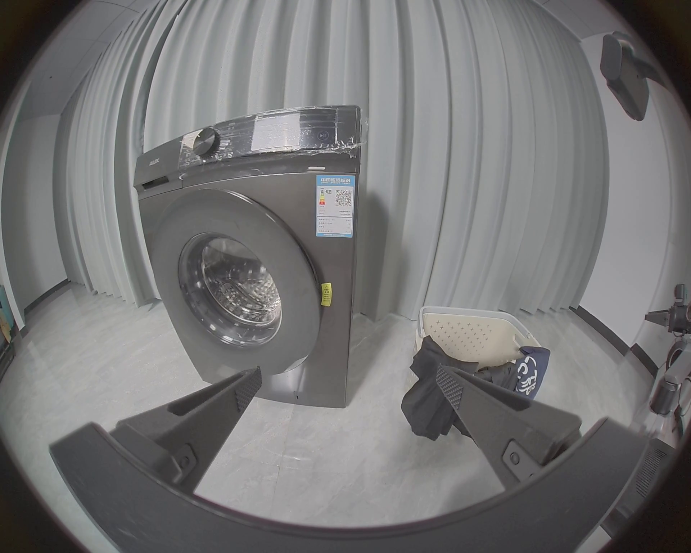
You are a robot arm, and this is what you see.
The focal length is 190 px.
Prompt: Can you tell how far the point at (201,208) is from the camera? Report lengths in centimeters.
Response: 29.6 cm

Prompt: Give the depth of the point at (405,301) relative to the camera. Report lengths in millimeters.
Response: 1047 mm

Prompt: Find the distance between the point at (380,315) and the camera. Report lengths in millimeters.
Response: 1046 mm

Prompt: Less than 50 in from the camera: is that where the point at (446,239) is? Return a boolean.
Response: True

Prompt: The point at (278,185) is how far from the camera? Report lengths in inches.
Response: 11.8 in

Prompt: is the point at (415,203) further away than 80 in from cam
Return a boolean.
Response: False

